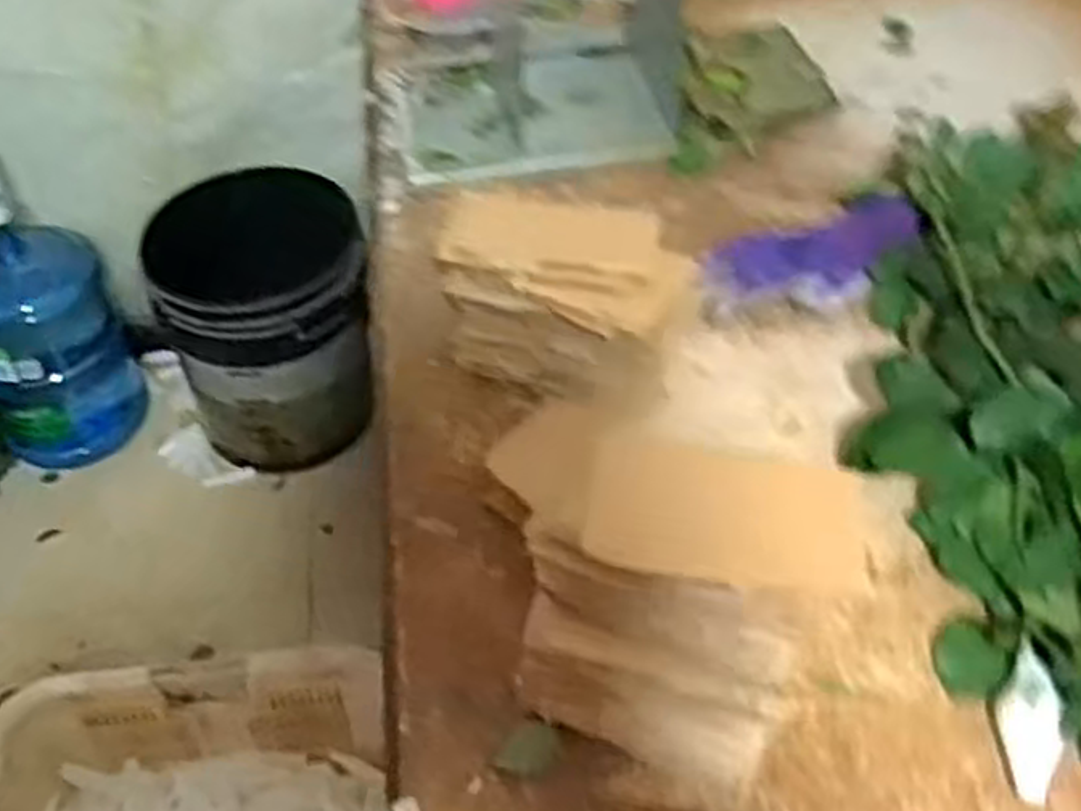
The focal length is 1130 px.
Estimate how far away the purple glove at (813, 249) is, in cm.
97.0
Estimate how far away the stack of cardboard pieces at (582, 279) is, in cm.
85.2
